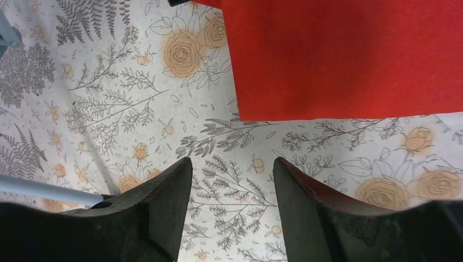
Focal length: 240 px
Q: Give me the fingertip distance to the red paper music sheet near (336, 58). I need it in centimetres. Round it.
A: Roughly 11cm
